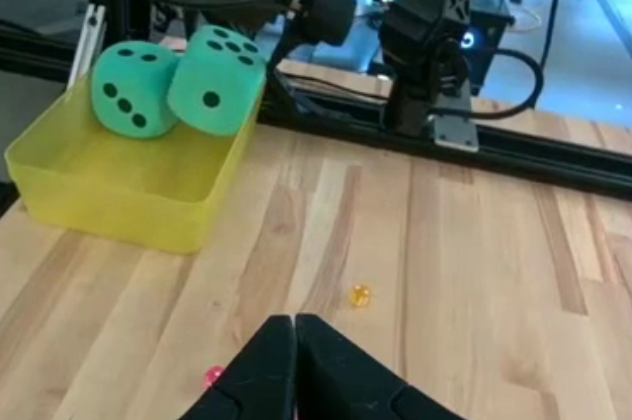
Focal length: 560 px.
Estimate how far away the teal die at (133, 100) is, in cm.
59.5
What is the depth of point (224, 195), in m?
0.56
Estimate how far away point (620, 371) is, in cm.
45.1
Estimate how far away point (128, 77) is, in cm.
57.7
